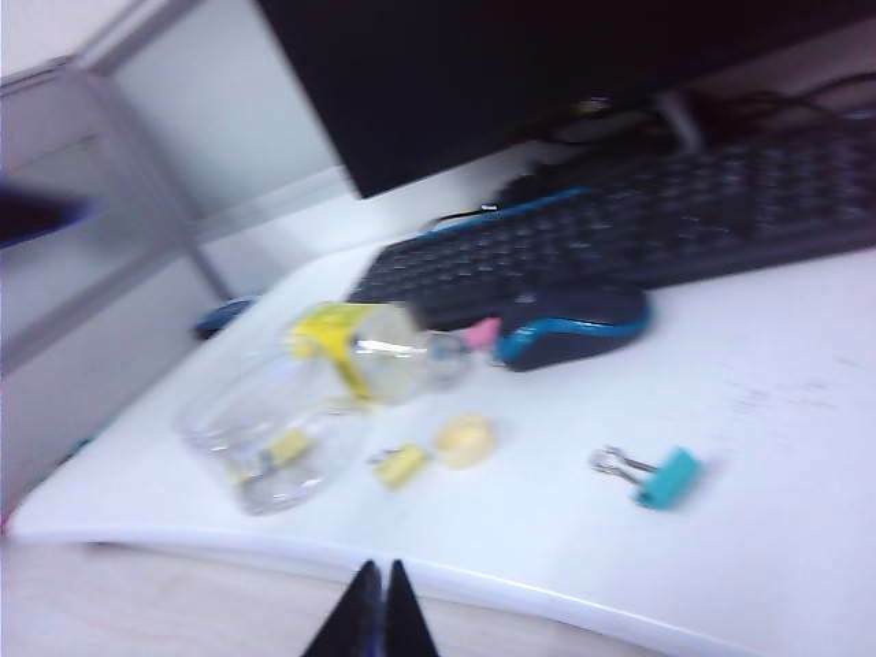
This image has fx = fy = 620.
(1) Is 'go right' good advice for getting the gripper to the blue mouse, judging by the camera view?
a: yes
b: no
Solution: a
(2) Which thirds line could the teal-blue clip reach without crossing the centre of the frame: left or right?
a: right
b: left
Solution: a
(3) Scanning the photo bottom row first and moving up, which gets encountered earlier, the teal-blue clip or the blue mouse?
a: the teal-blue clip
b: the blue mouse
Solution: a
